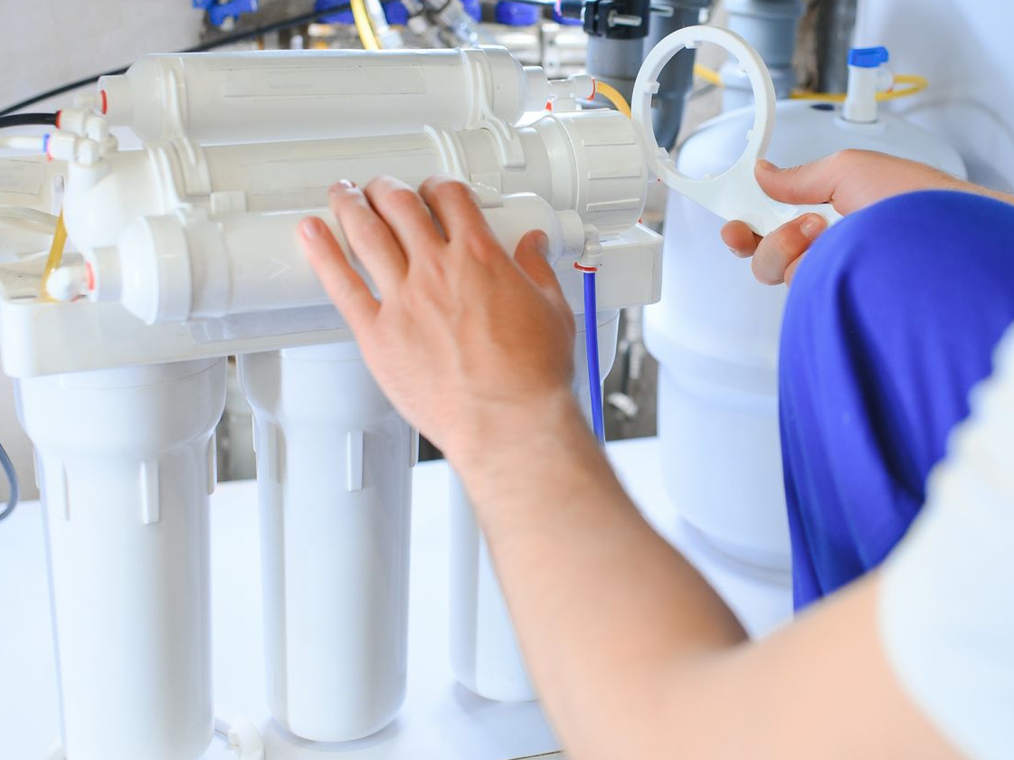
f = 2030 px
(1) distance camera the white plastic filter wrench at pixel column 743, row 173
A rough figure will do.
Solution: Roughly 110cm
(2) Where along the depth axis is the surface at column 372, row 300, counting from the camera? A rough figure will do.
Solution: Roughly 86cm
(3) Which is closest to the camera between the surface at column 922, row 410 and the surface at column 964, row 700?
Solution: The surface at column 964, row 700
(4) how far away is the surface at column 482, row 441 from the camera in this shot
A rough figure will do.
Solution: Roughly 81cm
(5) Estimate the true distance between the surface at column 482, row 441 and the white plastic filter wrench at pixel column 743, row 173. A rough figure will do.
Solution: Roughly 34cm
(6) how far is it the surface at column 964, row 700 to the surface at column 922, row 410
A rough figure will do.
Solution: Roughly 22cm
